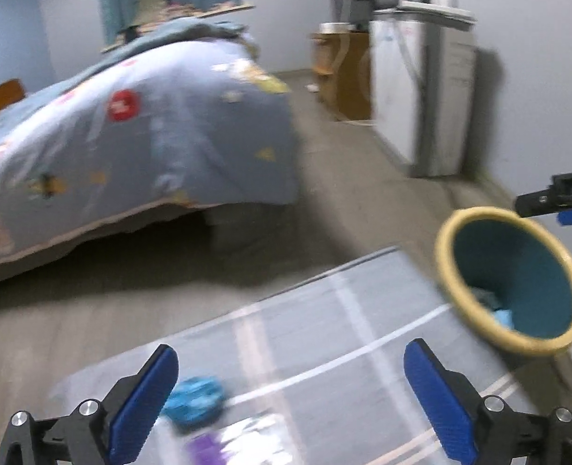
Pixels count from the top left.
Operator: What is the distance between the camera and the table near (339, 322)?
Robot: 31.6 cm
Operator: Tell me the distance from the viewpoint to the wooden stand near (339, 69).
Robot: 127.4 cm
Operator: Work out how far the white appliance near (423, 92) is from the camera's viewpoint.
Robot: 76.0 cm
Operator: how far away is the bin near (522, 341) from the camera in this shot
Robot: 21.6 cm
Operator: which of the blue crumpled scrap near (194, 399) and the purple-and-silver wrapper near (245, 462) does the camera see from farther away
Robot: the blue crumpled scrap
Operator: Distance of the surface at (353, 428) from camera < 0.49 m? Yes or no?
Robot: yes
